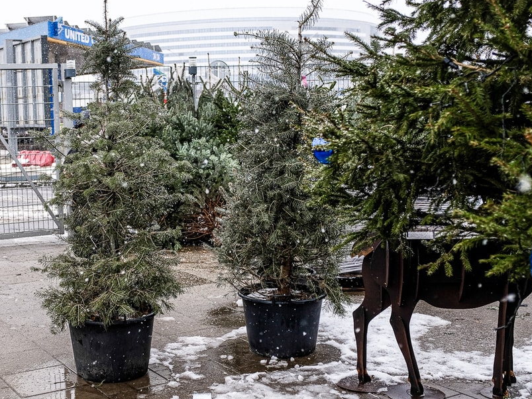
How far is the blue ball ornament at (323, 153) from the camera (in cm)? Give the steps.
Opposite edges: (313, 138), (329, 163)
Actual span ≈ 17.9 cm
Span in pixels = √((329 - 313)² + (163 - 138)²) = 30 px
Focal length ≈ 650 px
Depth = focal length · actual span / span in pixels = 650 · 17.9 / 30 = 387.8 cm
